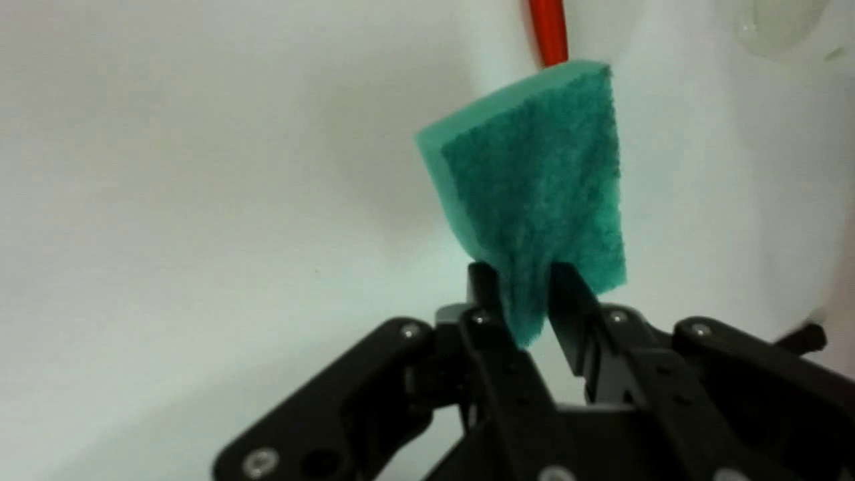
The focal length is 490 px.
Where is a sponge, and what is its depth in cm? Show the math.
Location: (535, 168)
Opposite edges: (459, 242), (620, 169)
Size in the image = √((620 - 459)² + (242 - 169)²) = 177 px
Physical size ≈ 5.7 cm
Depth = focal length × physical size / size in the image = 490 × 5.7 / 177 = 15.8 cm
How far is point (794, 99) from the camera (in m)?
0.265
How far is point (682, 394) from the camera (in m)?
0.091
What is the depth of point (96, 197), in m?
0.185
